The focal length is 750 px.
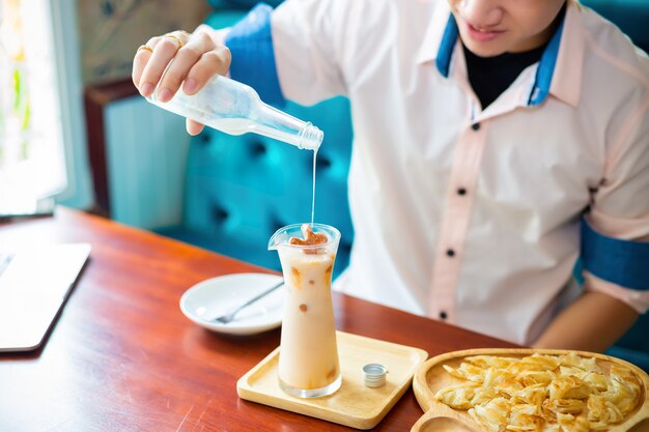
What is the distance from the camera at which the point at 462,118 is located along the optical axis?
59.0 inches

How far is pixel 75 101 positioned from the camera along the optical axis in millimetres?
2342

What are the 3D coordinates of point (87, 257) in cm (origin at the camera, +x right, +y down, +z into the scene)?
(-44, 8, 139)

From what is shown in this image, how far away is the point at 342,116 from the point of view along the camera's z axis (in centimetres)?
199

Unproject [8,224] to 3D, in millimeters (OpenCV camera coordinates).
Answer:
(-642, 17, 1533)

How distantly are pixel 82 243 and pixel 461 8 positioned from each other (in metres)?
0.81

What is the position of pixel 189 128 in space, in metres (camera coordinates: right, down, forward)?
(-0.21, -0.14, 1.18)

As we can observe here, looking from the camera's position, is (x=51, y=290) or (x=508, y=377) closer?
(x=508, y=377)

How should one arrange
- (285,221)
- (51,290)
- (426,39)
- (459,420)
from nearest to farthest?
(459,420) < (51,290) < (426,39) < (285,221)

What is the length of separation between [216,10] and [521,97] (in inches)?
47.1

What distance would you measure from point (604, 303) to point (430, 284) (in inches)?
14.4

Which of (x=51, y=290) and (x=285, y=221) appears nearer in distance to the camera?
(x=51, y=290)

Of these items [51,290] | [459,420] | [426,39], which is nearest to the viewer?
[459,420]

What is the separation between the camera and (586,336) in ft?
4.60

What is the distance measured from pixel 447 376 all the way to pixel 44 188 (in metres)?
1.74

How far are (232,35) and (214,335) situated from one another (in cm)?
63

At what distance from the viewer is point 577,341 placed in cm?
140

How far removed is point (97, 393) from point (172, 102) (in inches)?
16.9

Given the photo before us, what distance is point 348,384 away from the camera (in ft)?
3.34

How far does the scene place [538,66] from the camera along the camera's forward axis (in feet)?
4.66

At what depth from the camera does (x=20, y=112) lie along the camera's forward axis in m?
2.26

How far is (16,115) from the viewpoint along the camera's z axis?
2.26m

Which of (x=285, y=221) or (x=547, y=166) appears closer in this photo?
(x=547, y=166)
